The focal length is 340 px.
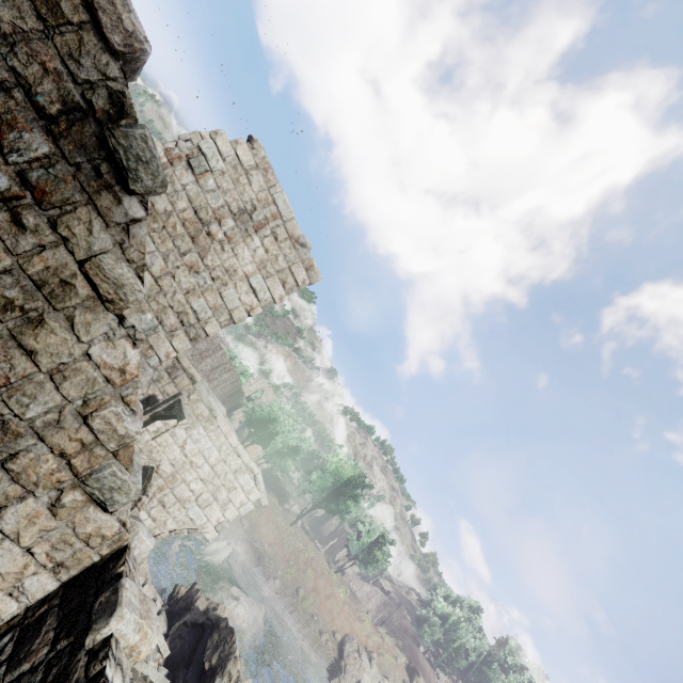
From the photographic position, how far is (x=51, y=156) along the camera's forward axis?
3615 mm

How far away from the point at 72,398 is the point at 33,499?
1.39m

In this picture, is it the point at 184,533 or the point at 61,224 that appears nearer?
the point at 61,224

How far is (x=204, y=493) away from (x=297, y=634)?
3367 centimetres

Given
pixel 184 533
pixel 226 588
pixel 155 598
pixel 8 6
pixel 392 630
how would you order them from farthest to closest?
pixel 392 630 > pixel 226 588 > pixel 155 598 > pixel 184 533 > pixel 8 6

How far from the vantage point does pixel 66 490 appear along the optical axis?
4.47 m

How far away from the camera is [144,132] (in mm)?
3910

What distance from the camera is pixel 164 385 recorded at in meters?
9.95

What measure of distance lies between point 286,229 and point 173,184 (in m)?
3.01

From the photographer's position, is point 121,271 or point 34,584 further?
point 34,584

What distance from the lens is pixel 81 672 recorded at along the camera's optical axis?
3623 millimetres

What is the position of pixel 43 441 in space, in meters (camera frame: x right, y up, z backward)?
(-3.67, -1.23, -4.20)

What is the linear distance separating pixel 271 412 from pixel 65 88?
51.0 metres

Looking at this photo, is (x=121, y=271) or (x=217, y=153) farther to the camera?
(x=217, y=153)

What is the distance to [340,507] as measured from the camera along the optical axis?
42875mm

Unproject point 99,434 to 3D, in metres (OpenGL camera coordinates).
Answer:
(-3.15, -1.22, -4.45)

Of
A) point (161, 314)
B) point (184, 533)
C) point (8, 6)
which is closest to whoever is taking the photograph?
point (8, 6)

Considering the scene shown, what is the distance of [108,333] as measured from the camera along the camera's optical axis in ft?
14.0

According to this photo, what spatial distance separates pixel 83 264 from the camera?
3945 mm

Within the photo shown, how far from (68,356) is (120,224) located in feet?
5.61

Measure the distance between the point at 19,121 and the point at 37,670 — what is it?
19.3 ft

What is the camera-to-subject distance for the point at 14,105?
11.1 ft

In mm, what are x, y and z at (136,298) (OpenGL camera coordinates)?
(-2575, 542, -4281)
